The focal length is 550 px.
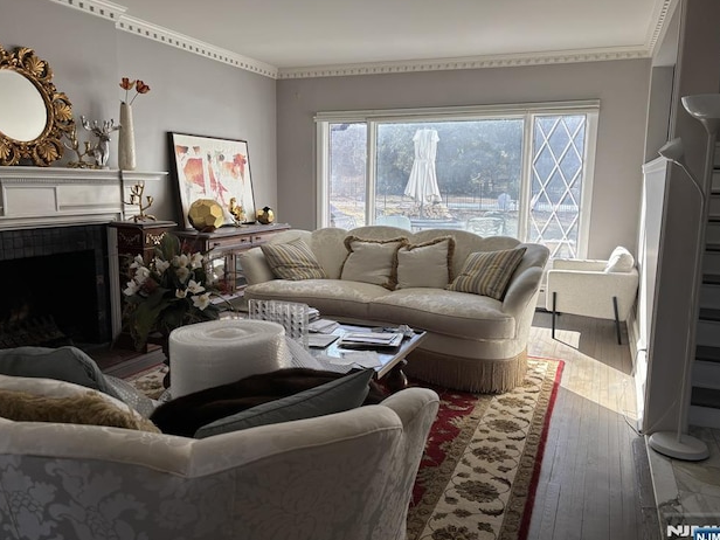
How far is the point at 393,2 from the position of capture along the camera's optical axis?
3.86 m

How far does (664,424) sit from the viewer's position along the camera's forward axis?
2603mm

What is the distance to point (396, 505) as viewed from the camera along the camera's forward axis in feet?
3.88

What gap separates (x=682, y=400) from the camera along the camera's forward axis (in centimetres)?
241

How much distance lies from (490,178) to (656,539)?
167 inches

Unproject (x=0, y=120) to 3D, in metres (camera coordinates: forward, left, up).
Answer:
(3.42, 2.22, 0.92)

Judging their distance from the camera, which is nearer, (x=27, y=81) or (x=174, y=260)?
(x=174, y=260)

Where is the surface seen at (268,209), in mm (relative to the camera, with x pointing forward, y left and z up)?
(5844, 973, 639)

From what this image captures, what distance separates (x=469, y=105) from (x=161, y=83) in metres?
2.97

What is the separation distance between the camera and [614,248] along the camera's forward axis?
5.29m

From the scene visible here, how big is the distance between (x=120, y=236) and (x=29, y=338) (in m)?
0.92

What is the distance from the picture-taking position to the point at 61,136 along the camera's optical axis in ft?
12.5

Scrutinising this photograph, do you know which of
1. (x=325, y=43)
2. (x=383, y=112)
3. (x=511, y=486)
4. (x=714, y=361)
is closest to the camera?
(x=511, y=486)

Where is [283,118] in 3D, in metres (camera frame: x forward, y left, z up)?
(6.48, 0.90, 1.78)

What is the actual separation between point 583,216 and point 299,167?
3186 mm

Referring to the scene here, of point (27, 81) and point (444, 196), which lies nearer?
point (27, 81)

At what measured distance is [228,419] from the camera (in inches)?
40.9

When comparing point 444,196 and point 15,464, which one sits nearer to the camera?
point 15,464

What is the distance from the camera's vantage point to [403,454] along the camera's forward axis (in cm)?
113

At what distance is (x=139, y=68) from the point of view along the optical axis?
4.63m

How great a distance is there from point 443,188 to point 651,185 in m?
2.46

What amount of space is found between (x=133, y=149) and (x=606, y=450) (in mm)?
3778

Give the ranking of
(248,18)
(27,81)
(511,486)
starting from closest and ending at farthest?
(511,486) → (27,81) → (248,18)
